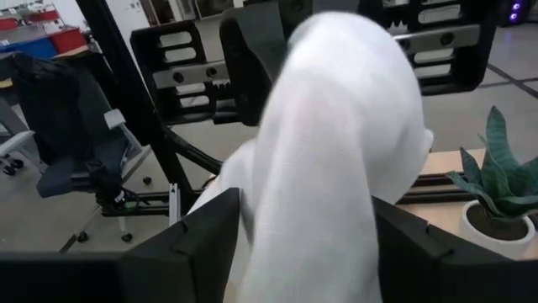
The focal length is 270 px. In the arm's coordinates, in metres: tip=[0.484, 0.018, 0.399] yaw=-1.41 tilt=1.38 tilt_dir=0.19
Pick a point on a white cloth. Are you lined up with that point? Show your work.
White cloth: pixel (336, 151)
Spot straight below the gripper: (295, 199)
Error right in the picture ≈ 0.016 m
Error up in the picture ≈ -0.016 m, ignoring height (the point only appears above the landing spot because of the viewpoint)
Picture right, in the arm's axes = (cos(yaw), sin(yaw)) = (cos(-1.41), sin(-1.41)) = (0.160, -0.987)
Picture up, in the arm's axes = (-sin(yaw), cos(yaw)) = (0.987, 0.160)
Move = error right × picture right + error up × picture up = 0.016 × (0.160, -0.987) + (-0.016) × (0.987, 0.160) = (-0.013, -0.018) m
New position = tip + move = (0.484, 0.018) + (-0.013, -0.018) = (0.471, 0.000) m
Length of the move = √((-0.013)² + (-0.018)²) = 0.022 m
Lined up (within 0.02 m)? 0.022 ≥ 0.02, so no
